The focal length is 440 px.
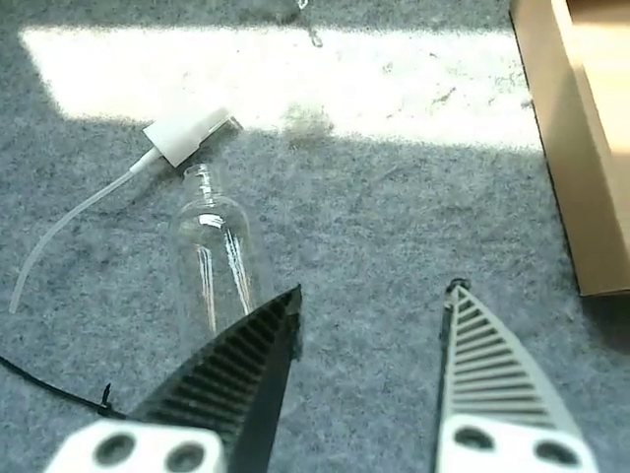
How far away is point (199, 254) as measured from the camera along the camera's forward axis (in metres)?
0.217

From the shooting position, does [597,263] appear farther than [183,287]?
No

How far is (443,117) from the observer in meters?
0.219

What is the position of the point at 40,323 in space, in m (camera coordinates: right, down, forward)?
(-0.134, 0.043, 0.218)

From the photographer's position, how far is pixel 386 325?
20.1cm

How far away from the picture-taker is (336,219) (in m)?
0.214

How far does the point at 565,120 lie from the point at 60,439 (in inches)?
10.40

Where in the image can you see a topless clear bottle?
(213, 255)

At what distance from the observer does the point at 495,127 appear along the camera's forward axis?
216 mm

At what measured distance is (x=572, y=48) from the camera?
18.0cm

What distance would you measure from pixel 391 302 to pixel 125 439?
5.64 inches

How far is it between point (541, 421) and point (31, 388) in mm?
222

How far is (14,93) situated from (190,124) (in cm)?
10.9

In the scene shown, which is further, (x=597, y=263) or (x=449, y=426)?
(x=597, y=263)

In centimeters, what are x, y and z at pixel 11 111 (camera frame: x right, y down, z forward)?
(-16.7, -6.9, 24.5)

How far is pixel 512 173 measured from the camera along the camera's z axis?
0.210 m

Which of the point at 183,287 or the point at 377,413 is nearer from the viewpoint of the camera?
the point at 377,413

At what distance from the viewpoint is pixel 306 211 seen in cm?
21.6
